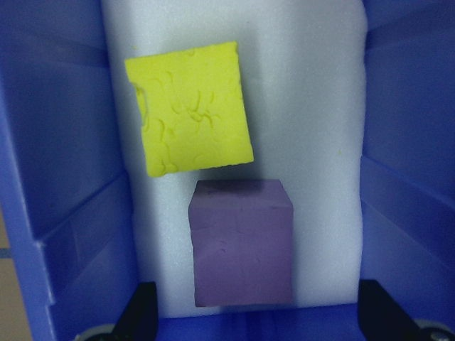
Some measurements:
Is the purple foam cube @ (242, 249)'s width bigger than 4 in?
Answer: No.
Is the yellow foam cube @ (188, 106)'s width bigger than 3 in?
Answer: No.
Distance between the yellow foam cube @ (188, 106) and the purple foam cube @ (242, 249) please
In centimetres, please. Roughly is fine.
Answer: 9 cm.
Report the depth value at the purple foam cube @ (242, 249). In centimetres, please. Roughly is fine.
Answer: 19 cm.
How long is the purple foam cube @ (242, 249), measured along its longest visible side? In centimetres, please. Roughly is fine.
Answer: 8 cm.
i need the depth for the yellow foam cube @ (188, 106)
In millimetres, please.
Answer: 174 mm.
